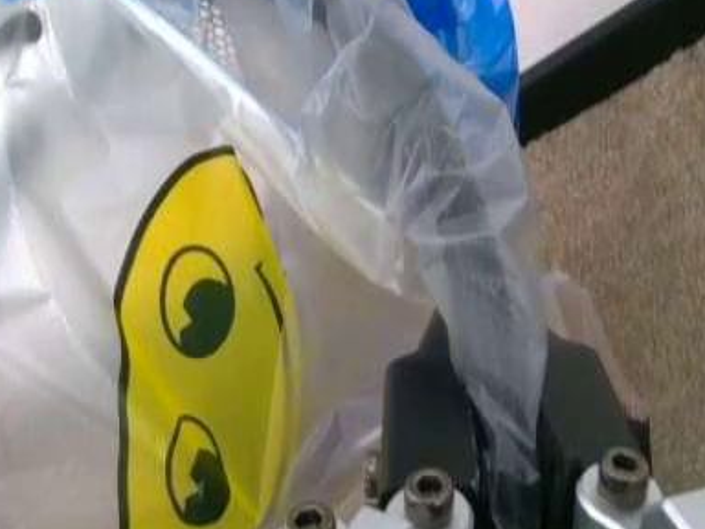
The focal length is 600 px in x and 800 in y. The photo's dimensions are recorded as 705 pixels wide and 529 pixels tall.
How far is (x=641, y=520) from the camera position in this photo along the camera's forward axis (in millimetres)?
81

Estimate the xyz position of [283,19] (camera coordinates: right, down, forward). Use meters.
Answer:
(-0.013, -0.036, 0.124)

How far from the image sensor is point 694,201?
38.6cm

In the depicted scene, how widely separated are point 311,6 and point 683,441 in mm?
324

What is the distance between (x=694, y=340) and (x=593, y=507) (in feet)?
1.072

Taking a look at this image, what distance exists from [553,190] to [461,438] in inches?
15.47

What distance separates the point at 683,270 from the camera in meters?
0.375

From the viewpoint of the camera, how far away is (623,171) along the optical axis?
42.7 centimetres

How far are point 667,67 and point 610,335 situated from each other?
16.1 cm

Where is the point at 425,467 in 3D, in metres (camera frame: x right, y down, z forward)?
(0.011, 0.024, 0.091)

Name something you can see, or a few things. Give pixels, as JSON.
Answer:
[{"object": "bag", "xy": [199, 384]}]

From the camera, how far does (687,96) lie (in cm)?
41.4

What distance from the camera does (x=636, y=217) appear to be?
1.343 ft

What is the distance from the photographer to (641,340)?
37.7 centimetres

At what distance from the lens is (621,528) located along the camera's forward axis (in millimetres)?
82
